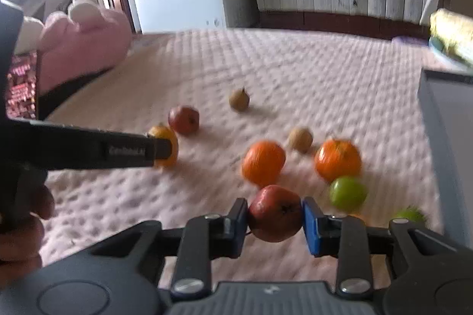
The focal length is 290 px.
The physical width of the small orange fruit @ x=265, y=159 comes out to 3 cm.
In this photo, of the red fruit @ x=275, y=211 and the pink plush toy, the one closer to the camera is the red fruit.
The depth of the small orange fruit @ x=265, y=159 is 23 cm.
